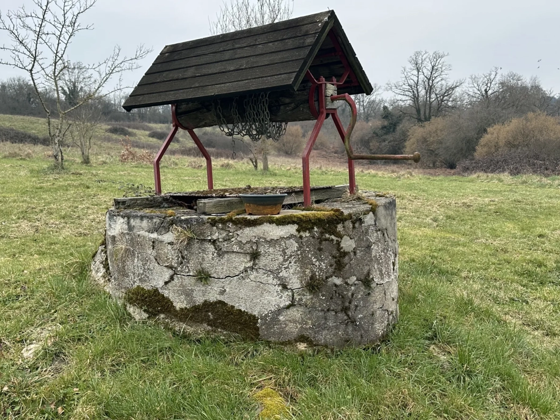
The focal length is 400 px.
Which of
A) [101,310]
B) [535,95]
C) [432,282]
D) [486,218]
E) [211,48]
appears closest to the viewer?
[101,310]

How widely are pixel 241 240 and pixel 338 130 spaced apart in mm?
1640

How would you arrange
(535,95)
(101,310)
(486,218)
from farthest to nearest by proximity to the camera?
(535,95) > (486,218) > (101,310)

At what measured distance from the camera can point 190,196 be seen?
4066 mm

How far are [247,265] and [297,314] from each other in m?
0.52

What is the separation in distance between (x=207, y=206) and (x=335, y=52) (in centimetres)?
198

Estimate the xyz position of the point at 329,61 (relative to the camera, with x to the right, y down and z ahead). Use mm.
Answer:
(498, -1481, 3992)

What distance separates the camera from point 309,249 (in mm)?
2941

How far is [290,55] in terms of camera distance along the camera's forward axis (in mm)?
3324

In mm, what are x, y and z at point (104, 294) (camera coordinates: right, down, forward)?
(-1578, 761, 3601)

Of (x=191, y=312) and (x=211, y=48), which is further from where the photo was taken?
(x=211, y=48)

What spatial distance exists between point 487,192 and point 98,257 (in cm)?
1357

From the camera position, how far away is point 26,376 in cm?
270

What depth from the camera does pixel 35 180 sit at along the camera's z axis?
11250mm

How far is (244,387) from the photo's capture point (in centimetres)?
259

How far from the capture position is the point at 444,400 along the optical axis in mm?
2621

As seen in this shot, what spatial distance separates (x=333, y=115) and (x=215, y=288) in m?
1.83

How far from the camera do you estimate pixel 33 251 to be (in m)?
5.48

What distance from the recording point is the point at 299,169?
2129cm

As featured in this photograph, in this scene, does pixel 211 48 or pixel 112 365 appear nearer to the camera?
pixel 112 365

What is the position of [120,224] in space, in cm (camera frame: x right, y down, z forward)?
(-135, 13, 340)

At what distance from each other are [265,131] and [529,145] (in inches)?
996

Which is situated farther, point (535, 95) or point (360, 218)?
point (535, 95)
